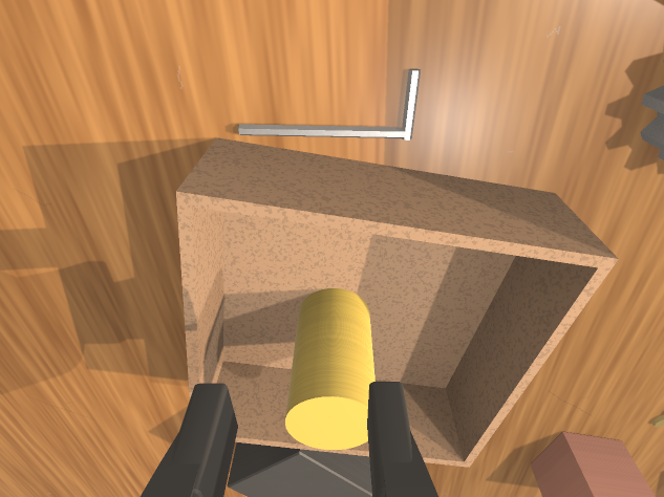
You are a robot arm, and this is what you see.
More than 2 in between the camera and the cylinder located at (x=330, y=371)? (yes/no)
yes
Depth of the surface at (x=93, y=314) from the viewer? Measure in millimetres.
205 mm
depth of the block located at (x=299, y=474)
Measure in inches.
8.6 in
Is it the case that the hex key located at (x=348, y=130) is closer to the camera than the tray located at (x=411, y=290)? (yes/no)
yes
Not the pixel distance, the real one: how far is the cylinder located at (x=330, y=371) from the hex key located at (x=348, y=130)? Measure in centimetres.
8.9 cm
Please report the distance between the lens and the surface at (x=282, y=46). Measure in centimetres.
13.3 cm
